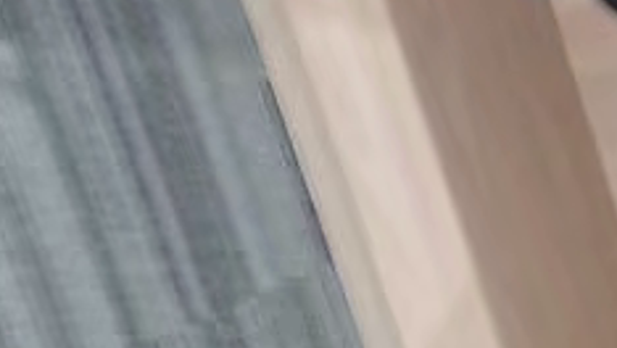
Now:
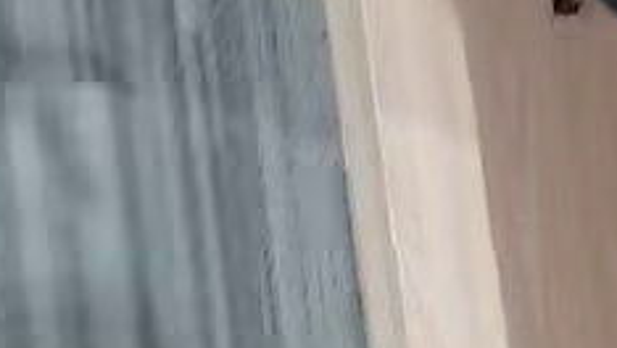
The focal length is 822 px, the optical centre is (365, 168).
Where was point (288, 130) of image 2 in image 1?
[210, 58]
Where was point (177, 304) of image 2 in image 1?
[139, 250]
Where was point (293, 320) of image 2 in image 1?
[255, 243]
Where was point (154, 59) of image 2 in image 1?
[58, 8]
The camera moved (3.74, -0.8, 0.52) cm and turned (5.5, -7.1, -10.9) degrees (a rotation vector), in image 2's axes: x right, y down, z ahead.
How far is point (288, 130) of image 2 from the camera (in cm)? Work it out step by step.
Same point in image 1: (210, 58)
Lens distortion: small
With the camera's turn undone = (210, 58) rotated by (-5.5, 7.1, 10.9) degrees = (330, 121)
Parallax in x = 330 - 288 = 42 px
Pixels from centre = 330 - 365 = -35 px
Depth = (focal length * move right - pixels from centre * move ahead) / parallax = (822 * 3.74 - (-35) * 0.52) / 42 = (3074.28 - (-18.2)) / 42 = 3092.48 / 42 = 73.6 cm
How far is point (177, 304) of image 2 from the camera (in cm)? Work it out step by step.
Same point in image 1: (139, 250)
Lens distortion: small
With the camera's turn undone = (139, 250) rotated by (-5.5, 7.1, 10.9) degrees = (224, 293)
Parallax in x = 224 - 177 = 47 px
Pixels from centre = 224 - 365 = -141 px
Depth = (focal length * move right - pixels from centre * move ahead) / parallax = (822 * 3.74 - (-141) * 0.52) / 47 = (3074.28 - (-73.32)) / 47 = 3147.6 / 47 = 67.0 cm
